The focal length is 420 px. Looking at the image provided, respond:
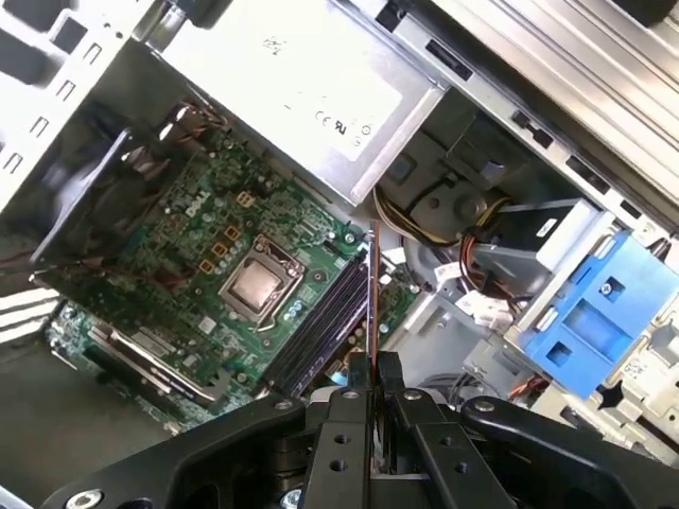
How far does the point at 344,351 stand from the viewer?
0.366 m

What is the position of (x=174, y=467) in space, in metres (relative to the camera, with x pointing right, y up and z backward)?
(-0.033, -0.041, -0.082)

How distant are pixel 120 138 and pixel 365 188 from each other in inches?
5.17

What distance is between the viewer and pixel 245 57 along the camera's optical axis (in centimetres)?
21.6

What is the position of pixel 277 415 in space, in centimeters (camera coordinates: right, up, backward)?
(-1.6, -3.9, -10.5)

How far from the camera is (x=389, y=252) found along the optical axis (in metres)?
0.371

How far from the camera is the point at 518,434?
0.317 ft

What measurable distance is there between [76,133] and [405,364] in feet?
1.027

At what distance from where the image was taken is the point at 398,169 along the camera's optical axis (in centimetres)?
37.1

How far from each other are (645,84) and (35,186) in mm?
314

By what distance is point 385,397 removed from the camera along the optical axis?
0.130 m

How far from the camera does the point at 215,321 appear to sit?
0.372 m

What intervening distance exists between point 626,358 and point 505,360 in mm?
111

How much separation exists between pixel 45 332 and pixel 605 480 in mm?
429

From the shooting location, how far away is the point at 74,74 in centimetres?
20.1

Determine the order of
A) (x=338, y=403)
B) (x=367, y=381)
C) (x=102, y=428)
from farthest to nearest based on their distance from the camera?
1. (x=102, y=428)
2. (x=367, y=381)
3. (x=338, y=403)

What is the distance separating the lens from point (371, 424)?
10.7 cm

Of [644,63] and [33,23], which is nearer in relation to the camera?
[644,63]

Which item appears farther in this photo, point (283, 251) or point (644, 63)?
point (283, 251)

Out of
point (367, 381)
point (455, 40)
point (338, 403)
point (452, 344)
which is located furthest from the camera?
point (452, 344)

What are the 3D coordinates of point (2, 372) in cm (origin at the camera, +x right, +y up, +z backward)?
(-25.9, -8.7, -31.8)

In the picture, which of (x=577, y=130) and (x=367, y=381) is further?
(x=577, y=130)

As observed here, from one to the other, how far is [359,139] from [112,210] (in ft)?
0.542
